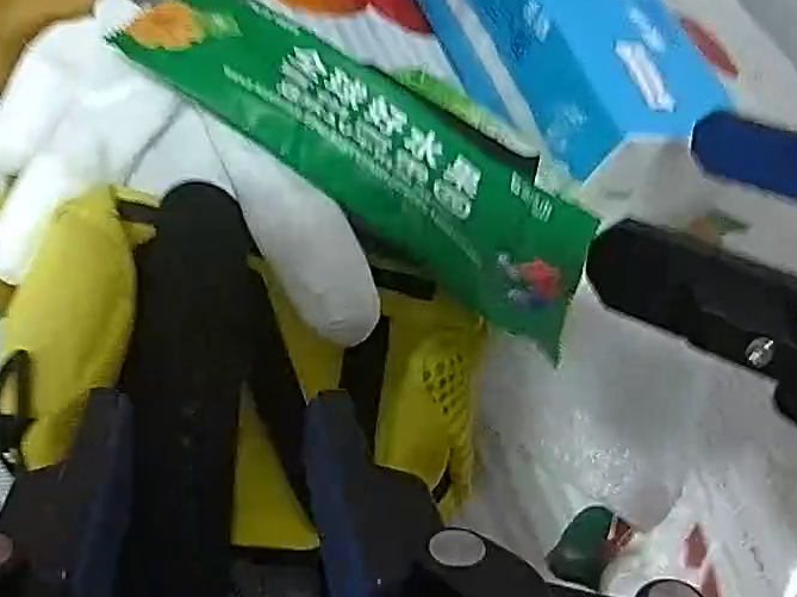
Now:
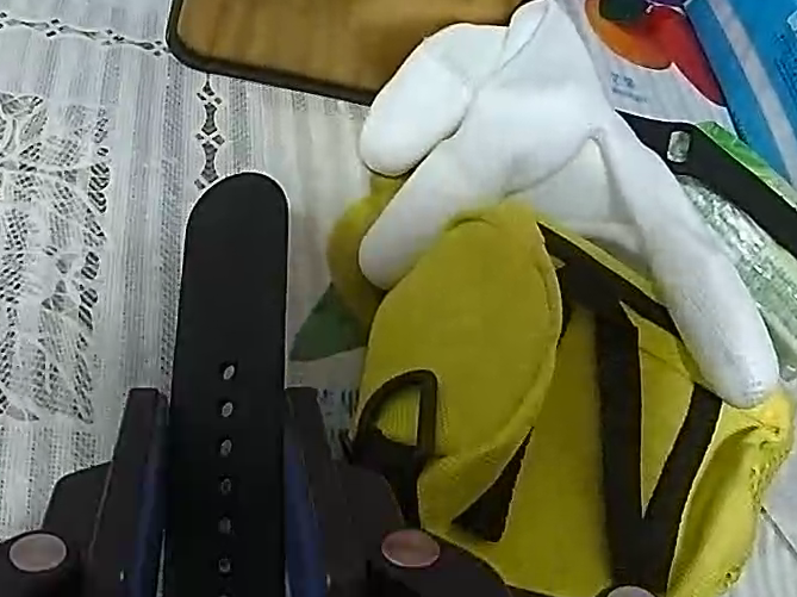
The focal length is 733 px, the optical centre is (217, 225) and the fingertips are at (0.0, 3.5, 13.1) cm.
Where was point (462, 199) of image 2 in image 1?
[64, 186]
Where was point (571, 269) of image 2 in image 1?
[165, 235]
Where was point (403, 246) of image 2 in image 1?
[21, 235]
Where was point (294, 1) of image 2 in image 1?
out of view
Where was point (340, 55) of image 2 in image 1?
out of view
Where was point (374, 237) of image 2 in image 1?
out of view
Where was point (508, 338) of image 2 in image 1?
[83, 307]
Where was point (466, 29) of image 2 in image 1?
[64, 28]
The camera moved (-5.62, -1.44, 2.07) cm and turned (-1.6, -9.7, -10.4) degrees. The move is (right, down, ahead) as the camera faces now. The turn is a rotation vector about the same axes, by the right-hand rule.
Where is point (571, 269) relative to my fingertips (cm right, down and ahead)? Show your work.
Same point in image 1: (165, 235)
Lens distortion: too large to triangulate
Depth by eye ≈ 13.6 cm
Right of the camera ≈ 7.2 cm
Down from the camera ≈ 0.9 cm
Offset = (right, down, depth) - fingertips = (7.2, 0.9, 13.6) - (0.0, 3.5, 13.1) = (7.2, -2.6, 0.5) cm
If I closed now, would that point be between the fingertips? no
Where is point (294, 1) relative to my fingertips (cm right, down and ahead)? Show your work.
Same point in image 1: out of view, so can't triangulate
Depth by eye ≈ 16.0 cm
Right of the camera ≈ 1.7 cm
Down from the camera ≈ -5.1 cm
Offset = (right, down, depth) - fingertips = (1.7, -5.1, 16.0) - (0.0, 3.5, 13.1) = (1.7, -8.6, 2.9) cm
If I closed now, would that point be between the fingertips? no
